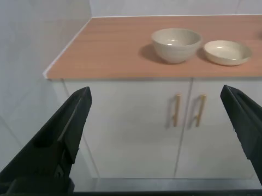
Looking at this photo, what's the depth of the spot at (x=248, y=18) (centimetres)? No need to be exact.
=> 80 cm
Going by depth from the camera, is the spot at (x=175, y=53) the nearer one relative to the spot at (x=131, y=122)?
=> yes
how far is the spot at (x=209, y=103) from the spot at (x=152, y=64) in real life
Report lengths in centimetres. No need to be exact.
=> 20 cm
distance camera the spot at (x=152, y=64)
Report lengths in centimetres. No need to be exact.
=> 49 cm
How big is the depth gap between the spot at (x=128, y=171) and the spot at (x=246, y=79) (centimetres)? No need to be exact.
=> 34 cm
